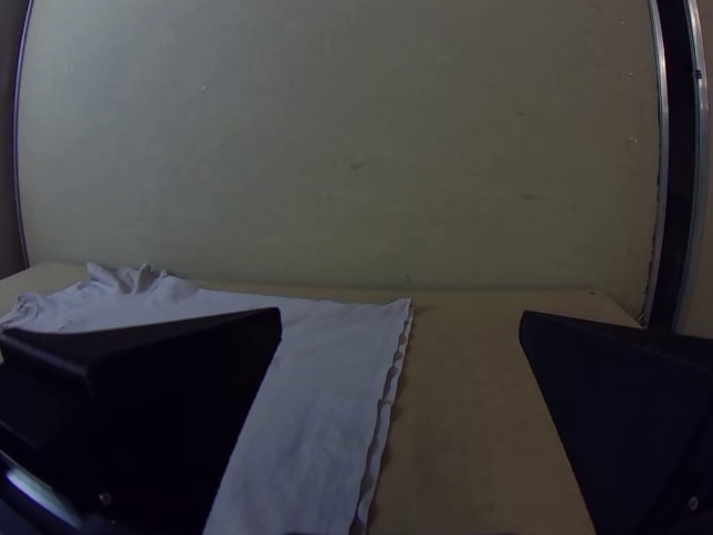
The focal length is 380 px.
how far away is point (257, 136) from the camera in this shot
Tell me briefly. From the viewpoint of this photo, point (257, 136) is 22.3 inches away.
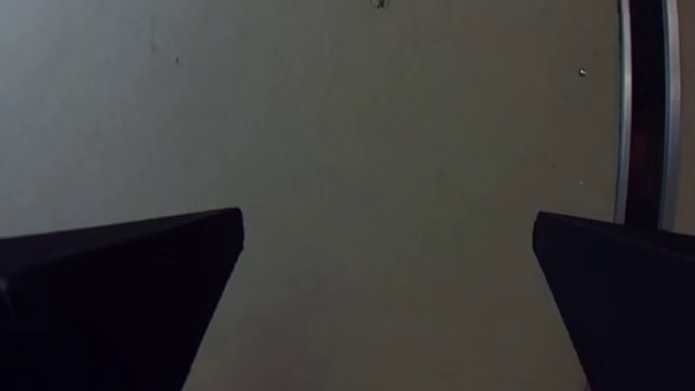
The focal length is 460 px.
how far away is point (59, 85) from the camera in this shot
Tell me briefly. From the viewpoint of this photo, point (59, 85) is 25.1 inches away.
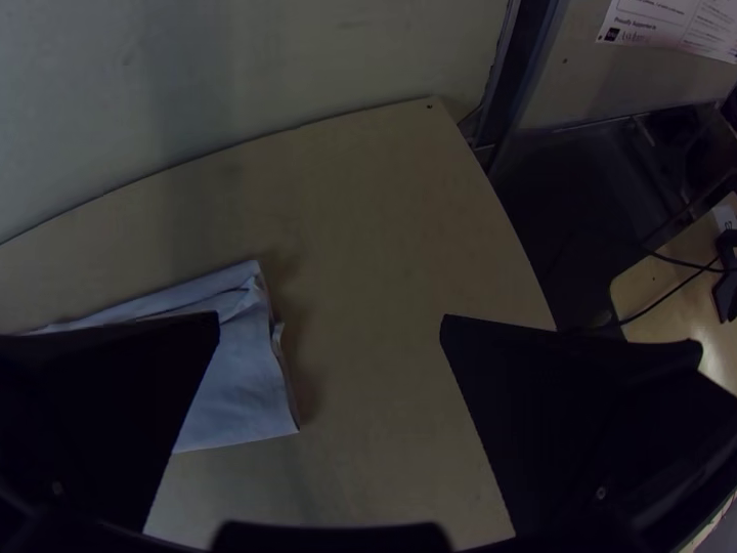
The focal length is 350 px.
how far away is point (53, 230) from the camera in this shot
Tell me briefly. From the viewpoint of this photo, point (53, 230) is 15.4 inches away.
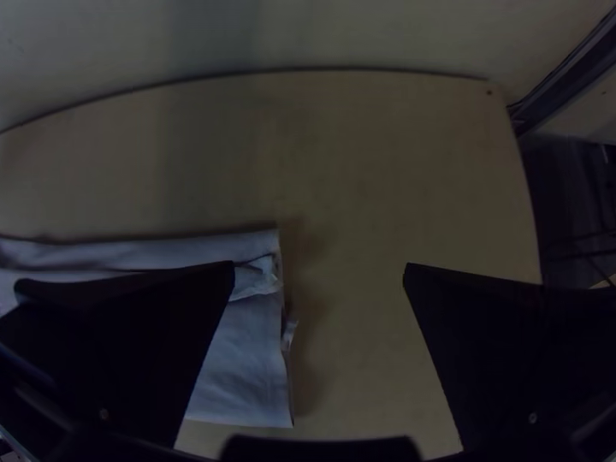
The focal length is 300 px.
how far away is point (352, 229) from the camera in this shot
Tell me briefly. From the viewpoint of this photo, point (352, 229) is 10.8 inches away.
